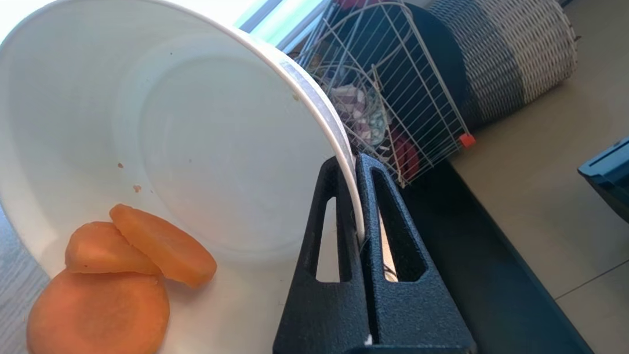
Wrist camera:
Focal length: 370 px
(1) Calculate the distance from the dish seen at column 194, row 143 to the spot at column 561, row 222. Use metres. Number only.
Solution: 0.826
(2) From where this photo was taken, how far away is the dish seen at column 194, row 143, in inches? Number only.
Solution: 6.6
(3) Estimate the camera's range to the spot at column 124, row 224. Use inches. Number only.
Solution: 6.3
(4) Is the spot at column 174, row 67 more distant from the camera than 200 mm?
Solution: no
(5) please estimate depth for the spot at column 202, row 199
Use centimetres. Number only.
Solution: 17.9
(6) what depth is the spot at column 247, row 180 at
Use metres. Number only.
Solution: 0.170
